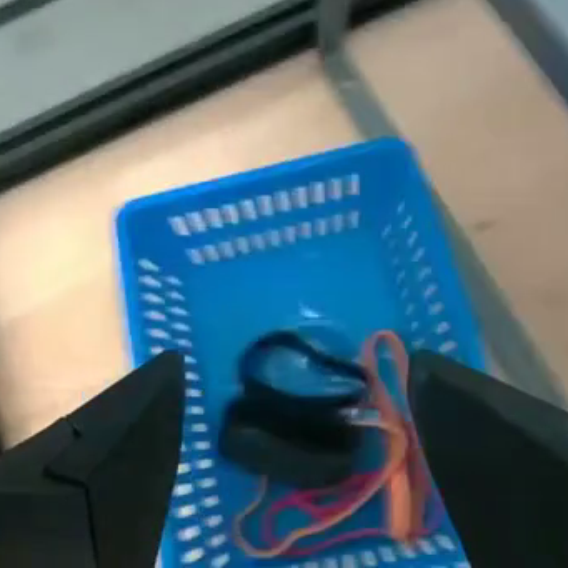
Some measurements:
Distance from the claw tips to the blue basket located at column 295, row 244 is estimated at 132mm.
